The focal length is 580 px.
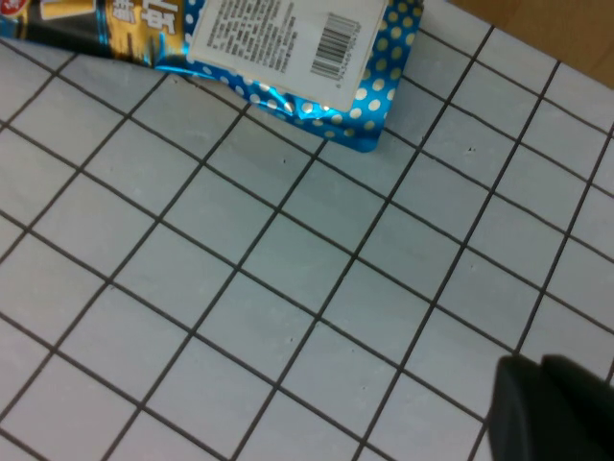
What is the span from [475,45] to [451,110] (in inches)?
2.14

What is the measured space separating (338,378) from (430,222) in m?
0.10

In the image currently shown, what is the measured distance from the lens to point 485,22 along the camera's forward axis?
382mm

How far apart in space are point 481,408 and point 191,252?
166 mm

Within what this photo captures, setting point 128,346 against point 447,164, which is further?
point 447,164

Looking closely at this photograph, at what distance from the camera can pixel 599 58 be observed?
361 millimetres

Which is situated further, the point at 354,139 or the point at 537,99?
the point at 537,99

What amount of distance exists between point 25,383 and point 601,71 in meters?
0.37

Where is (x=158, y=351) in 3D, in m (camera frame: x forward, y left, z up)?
(0.280, 0.070, -0.051)

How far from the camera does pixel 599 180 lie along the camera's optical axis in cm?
35.2

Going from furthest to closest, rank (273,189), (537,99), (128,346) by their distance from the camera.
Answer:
1. (537,99)
2. (273,189)
3. (128,346)

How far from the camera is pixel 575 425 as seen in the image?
0.292 feet

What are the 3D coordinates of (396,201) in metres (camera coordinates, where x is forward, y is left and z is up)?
(0.327, -0.051, 0.024)

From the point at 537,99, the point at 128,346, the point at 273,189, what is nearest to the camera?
the point at 128,346

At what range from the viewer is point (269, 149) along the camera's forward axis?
0.33 meters

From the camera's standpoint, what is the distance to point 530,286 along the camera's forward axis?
1.050 ft

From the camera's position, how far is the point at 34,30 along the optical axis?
315 mm

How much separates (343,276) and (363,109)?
3.48 inches

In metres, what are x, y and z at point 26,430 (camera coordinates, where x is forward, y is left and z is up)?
(0.260, 0.123, -0.083)

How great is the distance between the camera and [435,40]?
0.37m

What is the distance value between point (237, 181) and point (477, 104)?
15.7 centimetres

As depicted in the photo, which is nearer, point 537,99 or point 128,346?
point 128,346

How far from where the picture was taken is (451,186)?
1.101 ft
